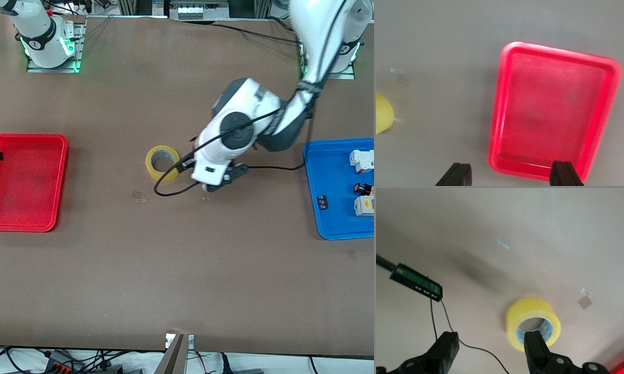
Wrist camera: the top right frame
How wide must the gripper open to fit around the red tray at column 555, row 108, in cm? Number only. 26.4
